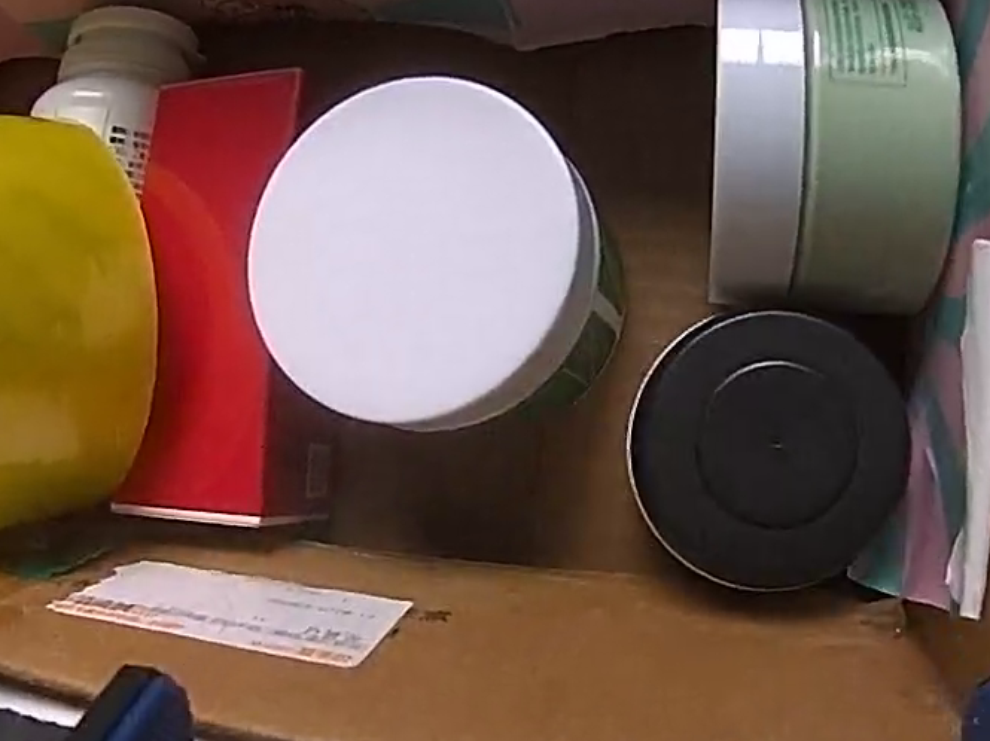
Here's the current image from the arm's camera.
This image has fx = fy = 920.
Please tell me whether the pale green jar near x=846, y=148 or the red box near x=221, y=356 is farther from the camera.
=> The farther one is the red box.
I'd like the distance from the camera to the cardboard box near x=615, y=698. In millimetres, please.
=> I'd say 135 mm.
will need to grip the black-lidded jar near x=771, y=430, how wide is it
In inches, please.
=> Best guess: 2.0 in.
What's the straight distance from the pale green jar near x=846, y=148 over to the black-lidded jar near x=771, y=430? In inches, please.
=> Roughly 2.0 in in a straight line.
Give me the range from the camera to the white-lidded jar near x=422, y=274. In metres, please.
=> Roughly 0.165 m.
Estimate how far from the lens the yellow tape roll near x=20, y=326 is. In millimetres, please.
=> Maybe 148 mm.
